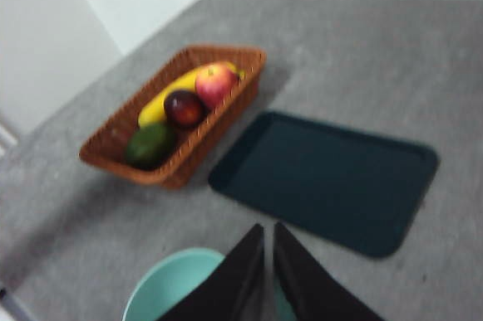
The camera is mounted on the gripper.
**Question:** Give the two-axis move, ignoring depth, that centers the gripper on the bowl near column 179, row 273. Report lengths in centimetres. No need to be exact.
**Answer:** 9 centimeters to the left and 20 centimeters down

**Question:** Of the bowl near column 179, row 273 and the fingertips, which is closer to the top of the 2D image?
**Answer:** the fingertips

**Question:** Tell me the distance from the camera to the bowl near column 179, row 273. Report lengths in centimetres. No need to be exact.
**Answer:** about 39 centimeters

